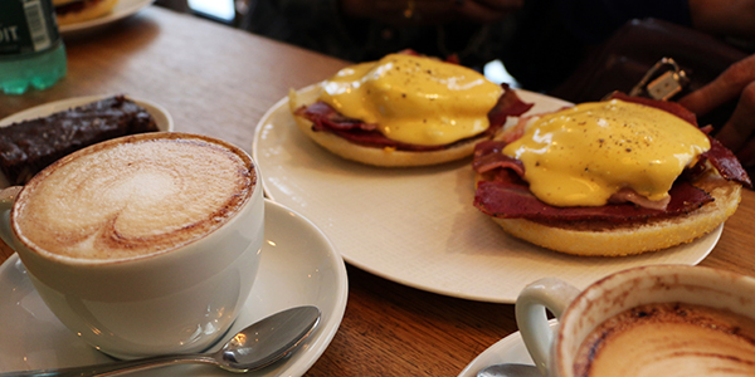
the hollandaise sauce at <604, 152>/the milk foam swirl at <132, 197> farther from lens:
The hollandaise sauce
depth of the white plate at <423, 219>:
35.1 cm
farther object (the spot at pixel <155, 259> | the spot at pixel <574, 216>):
The spot at pixel <574, 216>
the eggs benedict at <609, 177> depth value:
32.8 cm
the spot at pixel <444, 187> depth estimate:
38.0 cm
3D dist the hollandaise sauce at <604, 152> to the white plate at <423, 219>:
9.3 cm
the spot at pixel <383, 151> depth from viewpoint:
38.5 cm
